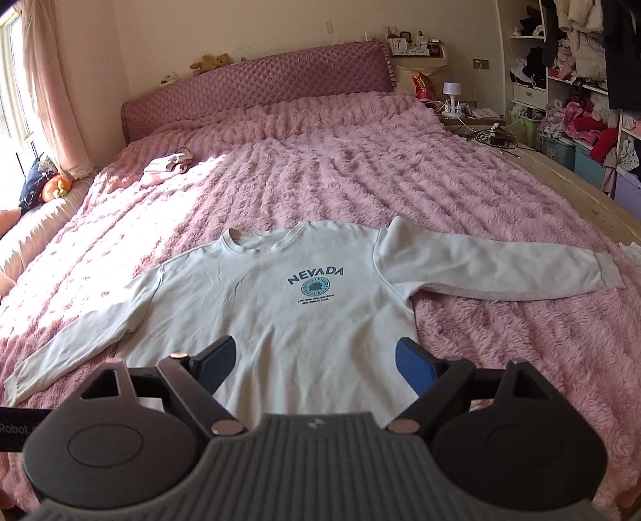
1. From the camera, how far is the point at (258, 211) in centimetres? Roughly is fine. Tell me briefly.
About 80 cm.
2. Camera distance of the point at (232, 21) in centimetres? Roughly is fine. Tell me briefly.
167 cm.
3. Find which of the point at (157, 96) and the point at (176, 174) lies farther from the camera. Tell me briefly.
I'd go with the point at (157, 96).
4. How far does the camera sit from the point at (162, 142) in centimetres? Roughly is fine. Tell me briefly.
It's about 164 cm away.
